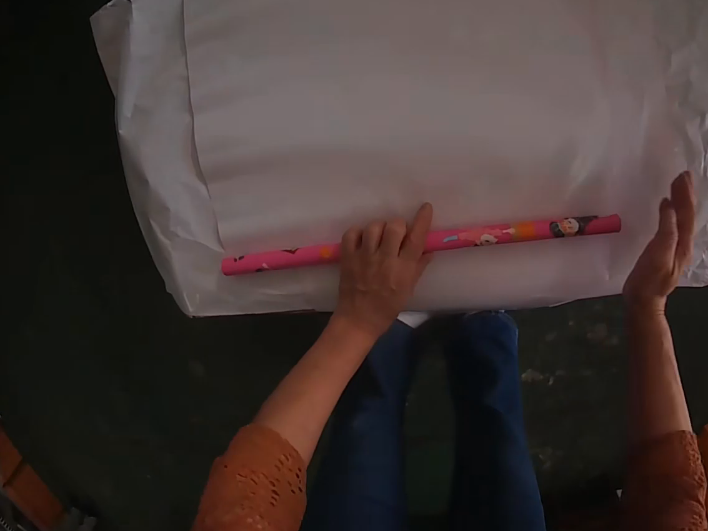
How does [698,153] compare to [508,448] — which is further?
[508,448]

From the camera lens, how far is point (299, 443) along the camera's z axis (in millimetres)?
332

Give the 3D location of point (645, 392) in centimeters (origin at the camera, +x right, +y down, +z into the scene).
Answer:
(26.9, 12.3, 26.9)

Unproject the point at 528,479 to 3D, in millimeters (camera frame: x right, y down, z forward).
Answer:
(255, 336, 482)

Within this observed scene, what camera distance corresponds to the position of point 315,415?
35.2cm

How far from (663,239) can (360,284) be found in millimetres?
308

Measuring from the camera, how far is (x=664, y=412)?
25.0 centimetres

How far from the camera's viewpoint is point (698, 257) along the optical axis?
0.340 metres

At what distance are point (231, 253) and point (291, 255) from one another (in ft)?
0.278

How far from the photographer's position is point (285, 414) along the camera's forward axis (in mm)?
341

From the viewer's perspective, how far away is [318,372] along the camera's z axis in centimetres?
37.1

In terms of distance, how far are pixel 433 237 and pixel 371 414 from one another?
0.351m

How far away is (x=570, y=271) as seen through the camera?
40.3 cm

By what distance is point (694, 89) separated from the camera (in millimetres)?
275

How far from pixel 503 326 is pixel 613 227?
19.90 inches

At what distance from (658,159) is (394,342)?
1.995 feet

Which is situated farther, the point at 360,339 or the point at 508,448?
the point at 508,448

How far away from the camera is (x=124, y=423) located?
1.424 m

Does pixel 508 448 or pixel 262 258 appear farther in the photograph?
pixel 508 448

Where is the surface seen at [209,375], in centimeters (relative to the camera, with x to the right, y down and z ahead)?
(-63.1, 45.6, 151.2)

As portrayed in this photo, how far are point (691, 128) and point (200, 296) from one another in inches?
25.98
